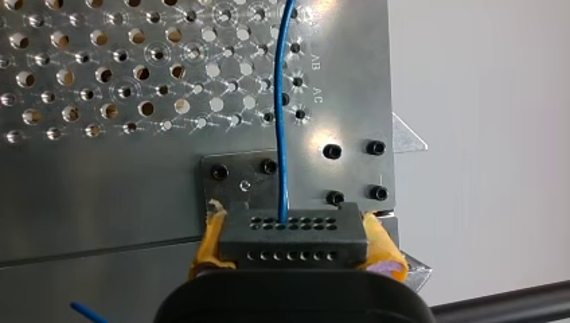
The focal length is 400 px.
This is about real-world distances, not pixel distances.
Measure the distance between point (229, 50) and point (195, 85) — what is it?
1.15 inches

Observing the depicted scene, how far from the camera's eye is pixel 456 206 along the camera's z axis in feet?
1.02

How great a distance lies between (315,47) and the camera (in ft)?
0.82

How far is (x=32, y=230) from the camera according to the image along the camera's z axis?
228mm

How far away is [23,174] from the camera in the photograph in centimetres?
22.4

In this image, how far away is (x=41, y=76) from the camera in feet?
0.72

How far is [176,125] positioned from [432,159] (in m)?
0.18

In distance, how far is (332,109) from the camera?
256mm

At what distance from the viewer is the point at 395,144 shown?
0.28 meters

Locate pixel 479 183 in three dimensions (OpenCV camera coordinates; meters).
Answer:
(0.148, 0.008, 0.312)

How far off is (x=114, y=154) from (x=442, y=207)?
9.18 inches

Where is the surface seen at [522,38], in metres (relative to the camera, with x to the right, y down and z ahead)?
(0.176, -0.100, 0.303)

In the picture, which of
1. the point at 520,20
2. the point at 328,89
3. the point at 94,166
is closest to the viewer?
the point at 94,166

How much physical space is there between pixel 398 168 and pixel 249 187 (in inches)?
4.51

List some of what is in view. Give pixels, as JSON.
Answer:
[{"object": "black connector", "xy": [293, 236]}]

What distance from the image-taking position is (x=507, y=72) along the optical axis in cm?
30.4

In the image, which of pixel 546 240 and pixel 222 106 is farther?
pixel 546 240

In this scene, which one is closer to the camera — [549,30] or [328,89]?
[328,89]
